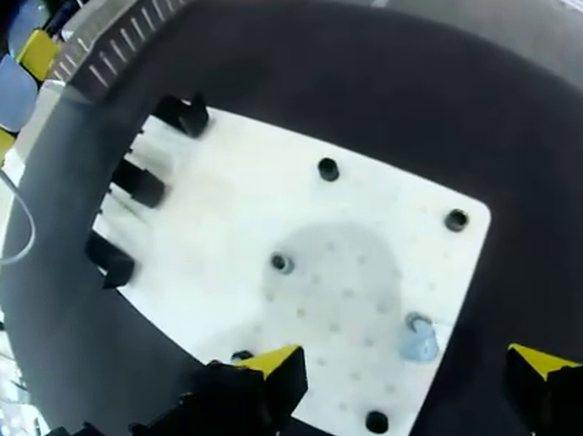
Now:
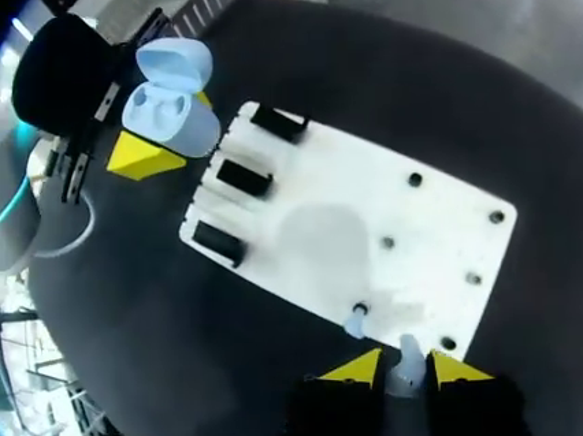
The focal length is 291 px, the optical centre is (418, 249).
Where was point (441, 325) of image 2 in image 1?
[368, 391]
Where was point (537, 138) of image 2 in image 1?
[517, 115]
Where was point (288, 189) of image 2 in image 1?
[180, 193]
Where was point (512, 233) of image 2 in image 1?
[484, 242]
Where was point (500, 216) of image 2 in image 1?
[461, 220]
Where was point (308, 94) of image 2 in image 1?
[225, 83]
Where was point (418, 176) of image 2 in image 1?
[330, 164]
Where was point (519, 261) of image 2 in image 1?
[497, 289]
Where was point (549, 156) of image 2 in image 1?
[536, 138]
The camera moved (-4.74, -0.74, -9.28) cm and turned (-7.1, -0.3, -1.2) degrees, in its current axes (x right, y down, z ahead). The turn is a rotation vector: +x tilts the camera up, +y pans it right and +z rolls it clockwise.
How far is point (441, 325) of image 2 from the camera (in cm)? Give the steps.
Match in image 1: (368, 391)
Lens distortion: too large to triangulate
Estimated depth ≈ 24.4 cm
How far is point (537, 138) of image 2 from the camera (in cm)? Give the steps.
Match in image 1: (517, 115)
Lens distortion: too large to triangulate
Estimated depth ≈ 28.0 cm
